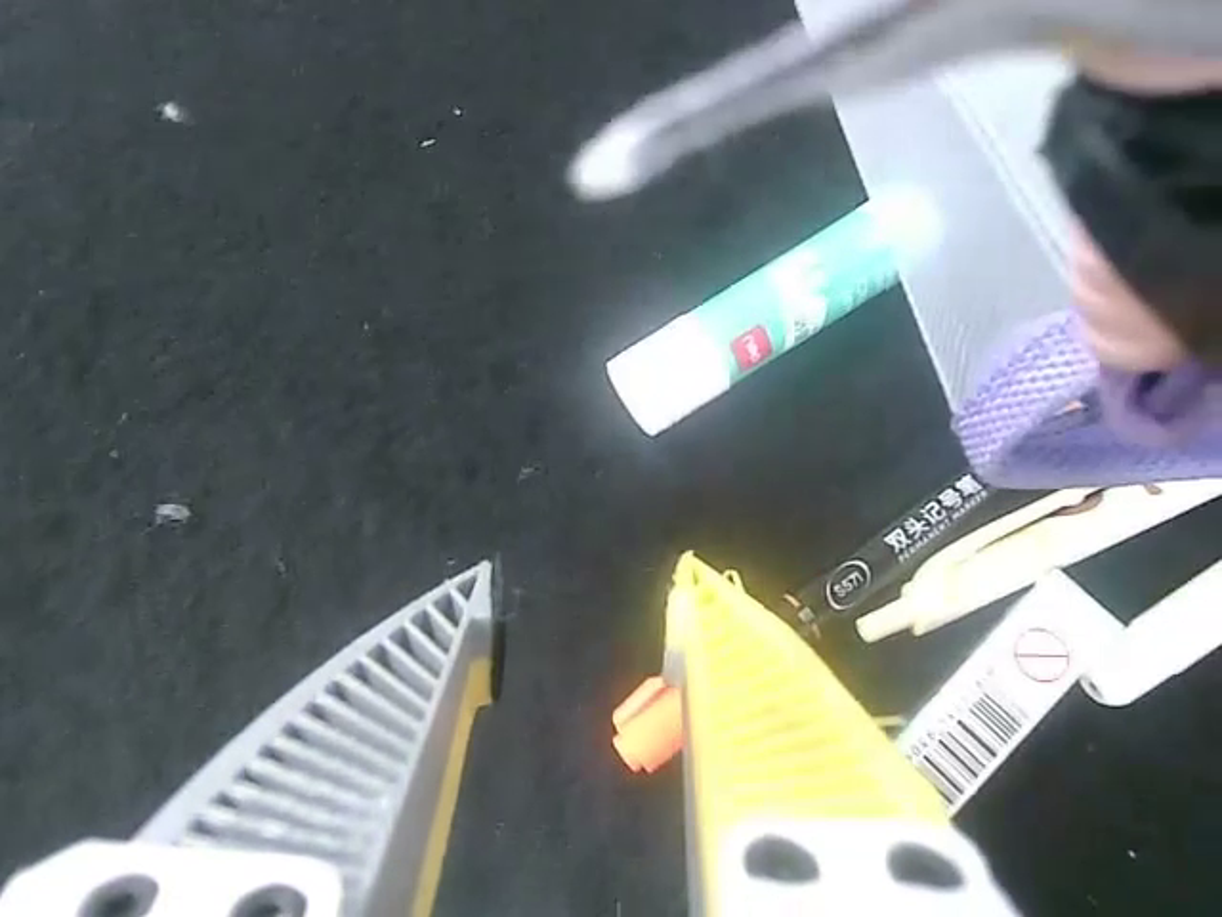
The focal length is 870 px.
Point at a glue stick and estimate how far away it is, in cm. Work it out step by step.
Location: (808, 287)
Opposite edges: (755, 271), (799, 343)
Apparent size = sqrt((799 - 755)^2 + (343 - 271)^2) = 84 px
Actual size: about 1.9 cm
Depth = focal length * actual size / apparent size = 870 * 1.9 / 84 = 19.7 cm
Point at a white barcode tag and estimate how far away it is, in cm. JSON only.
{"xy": [1033, 658], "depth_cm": 16.7}
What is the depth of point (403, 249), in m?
0.238
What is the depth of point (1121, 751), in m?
0.168
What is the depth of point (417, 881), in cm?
8.7
